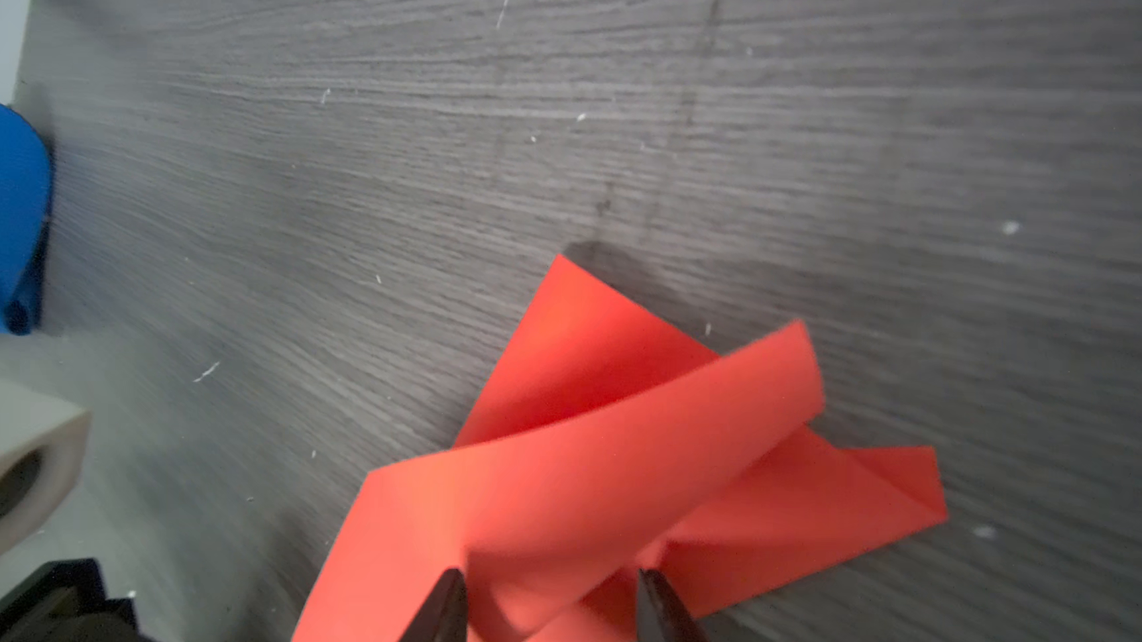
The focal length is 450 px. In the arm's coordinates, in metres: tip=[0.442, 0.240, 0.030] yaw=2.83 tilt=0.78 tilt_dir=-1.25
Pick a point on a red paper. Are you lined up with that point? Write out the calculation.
Red paper: pixel (549, 500)
Going straight down, the gripper lands at: (551, 592)
Offset right in the picture ≈ 0.002 m
Offset up in the picture ≈ 0.019 m
Picture right, in the arm's axes = (cos(yaw), sin(yaw)) = (cos(2.83), sin(2.83)) = (-0.952, 0.307)
Picture up, in the arm's axes = (-sin(yaw), cos(yaw)) = (-0.307, -0.952)
Move = offset right × picture right + offset up × picture up = 0.002 × (-0.952, 0.307) + 0.019 × (-0.307, -0.952) = (-0.008, -0.017) m
New position = tip + move = (0.442, 0.240) + (-0.008, -0.017) = (0.434, 0.223) m
Length of the move = √((-0.008)² + (-0.017)²) = 0.019 m
Lined up (within 0.02 m)? 0.019 < 0.02, so yes
